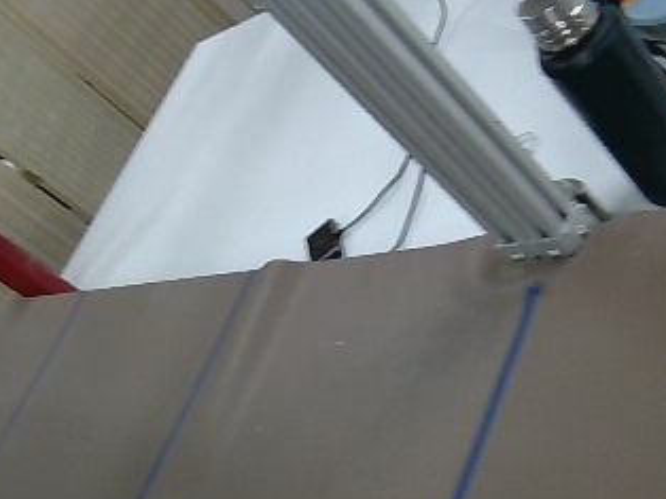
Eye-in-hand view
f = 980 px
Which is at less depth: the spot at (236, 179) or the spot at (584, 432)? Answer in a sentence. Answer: Of the spot at (236, 179) and the spot at (584, 432), the camera is closer to the spot at (584, 432).
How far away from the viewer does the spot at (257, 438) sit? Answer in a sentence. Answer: The range from the camera to the spot at (257, 438) is 85.0cm.
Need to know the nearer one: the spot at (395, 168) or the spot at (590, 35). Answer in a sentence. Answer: Of the spot at (395, 168) and the spot at (590, 35), the shallower in depth is the spot at (590, 35).
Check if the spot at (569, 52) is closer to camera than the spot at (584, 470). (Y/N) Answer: N
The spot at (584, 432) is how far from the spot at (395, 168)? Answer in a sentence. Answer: The estimated distance from the spot at (584, 432) to the spot at (395, 168) is 56.7cm.
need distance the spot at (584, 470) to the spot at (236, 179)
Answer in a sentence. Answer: In the real scene, the spot at (584, 470) and the spot at (236, 179) are separated by 93.8cm, point to point.
